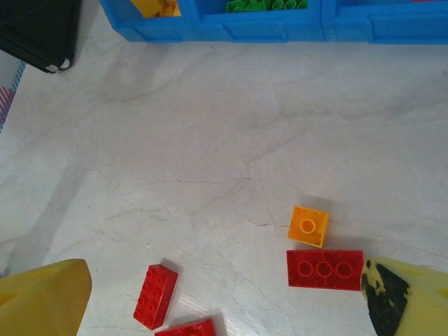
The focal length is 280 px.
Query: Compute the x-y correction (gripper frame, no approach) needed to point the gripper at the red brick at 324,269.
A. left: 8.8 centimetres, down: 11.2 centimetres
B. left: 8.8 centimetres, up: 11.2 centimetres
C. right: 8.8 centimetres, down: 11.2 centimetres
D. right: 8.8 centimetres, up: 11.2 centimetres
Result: C. right: 8.8 centimetres, down: 11.2 centimetres
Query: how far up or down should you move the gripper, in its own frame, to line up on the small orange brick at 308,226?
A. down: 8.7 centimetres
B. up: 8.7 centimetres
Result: A. down: 8.7 centimetres
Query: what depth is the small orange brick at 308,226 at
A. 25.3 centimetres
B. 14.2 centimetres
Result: A. 25.3 centimetres
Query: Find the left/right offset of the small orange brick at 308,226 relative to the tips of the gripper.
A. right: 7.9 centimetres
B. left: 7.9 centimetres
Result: A. right: 7.9 centimetres
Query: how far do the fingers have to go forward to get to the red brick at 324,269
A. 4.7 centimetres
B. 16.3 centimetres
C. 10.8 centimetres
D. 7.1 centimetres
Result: C. 10.8 centimetres
